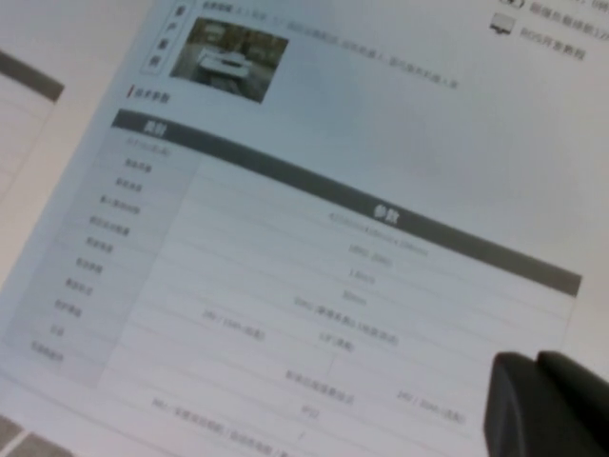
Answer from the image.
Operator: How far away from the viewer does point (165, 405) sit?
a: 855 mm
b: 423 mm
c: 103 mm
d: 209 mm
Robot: d: 209 mm
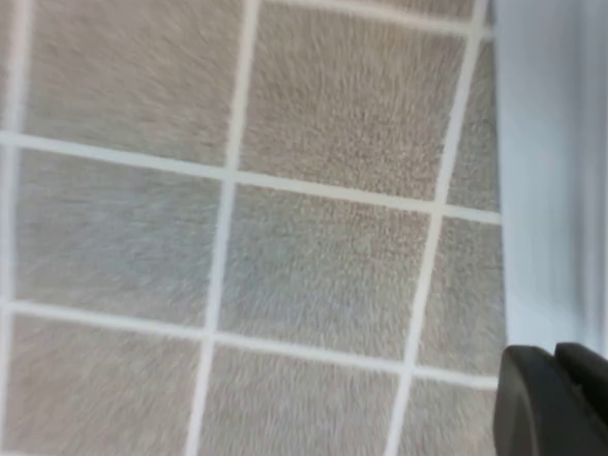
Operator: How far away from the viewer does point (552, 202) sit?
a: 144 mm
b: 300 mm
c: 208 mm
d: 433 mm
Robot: a: 144 mm
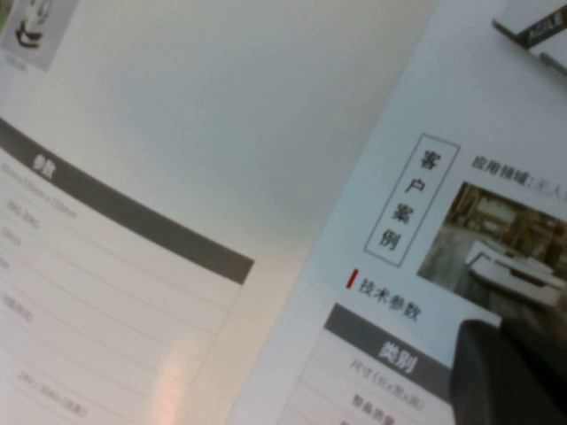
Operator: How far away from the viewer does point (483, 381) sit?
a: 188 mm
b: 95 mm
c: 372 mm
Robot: b: 95 mm
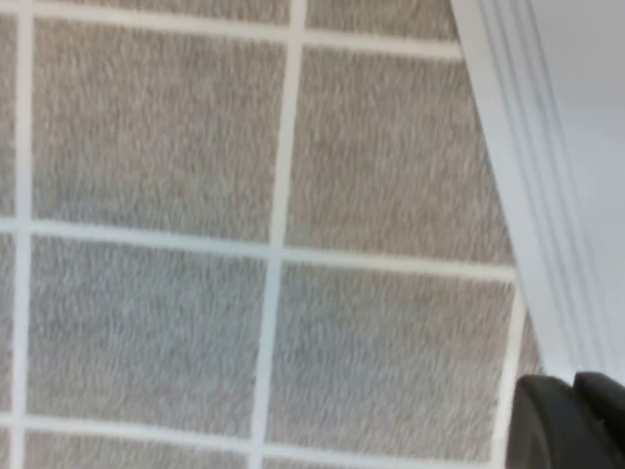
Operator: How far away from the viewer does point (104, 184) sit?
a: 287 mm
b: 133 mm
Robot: b: 133 mm
